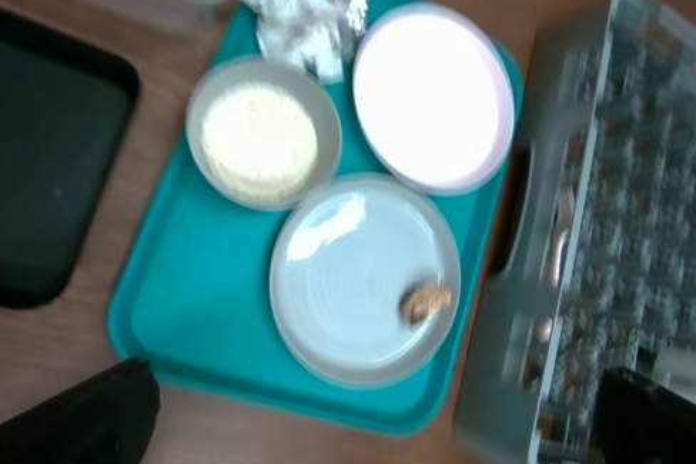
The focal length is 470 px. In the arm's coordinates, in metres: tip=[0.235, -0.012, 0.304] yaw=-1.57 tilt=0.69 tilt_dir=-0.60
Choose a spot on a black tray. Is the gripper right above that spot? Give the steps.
Black tray: at (6, 162)
Where the gripper would land: (213, 293)
Offset right in the picture ≈ -0.145 m
Offset up in the picture ≈ 0.095 m
Picture right, in the arm's axes = (cos(yaw), sin(yaw)) = (cos(-1.57), sin(-1.57)) = (0.001, -1.000)
Picture up, in the arm's axes = (-sin(yaw), cos(yaw)) = (1.000, 0.001)
Move = offset right × picture right + offset up × picture up = -0.145 × (0.001, -1.000) + 0.095 × (1.000, 0.001) = (0.095, 0.145) m
Target = tip + move = (0.235, -0.012) + (0.095, 0.145) = (0.330, 0.133) m
Length of the move = √(0.095² + 0.145²) = 0.173 m
Lined up (within 0.02 m)? 0.173 ≥ 0.02, so no
